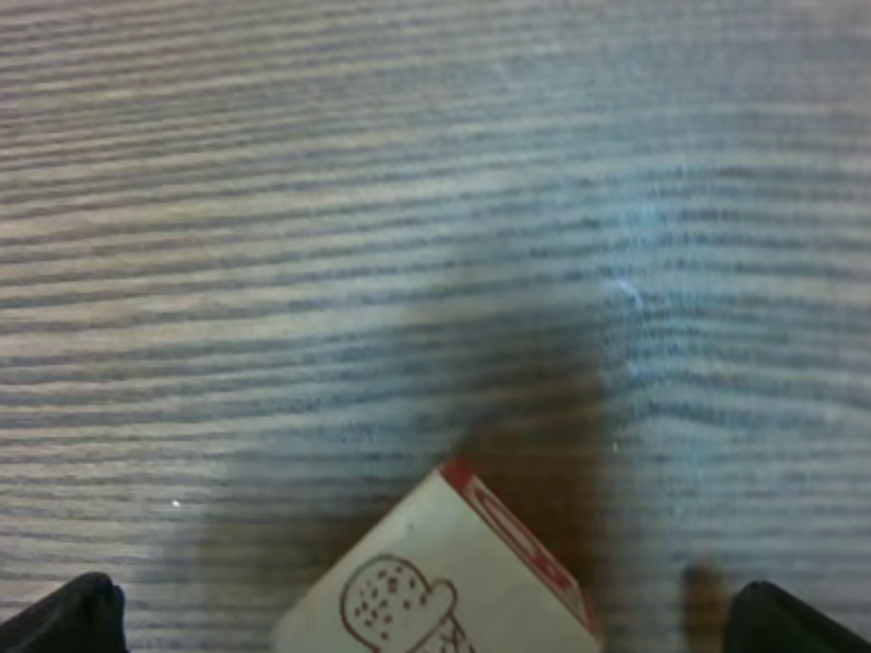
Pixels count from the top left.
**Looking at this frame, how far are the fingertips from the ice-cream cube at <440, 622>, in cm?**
It measures 0.9cm.

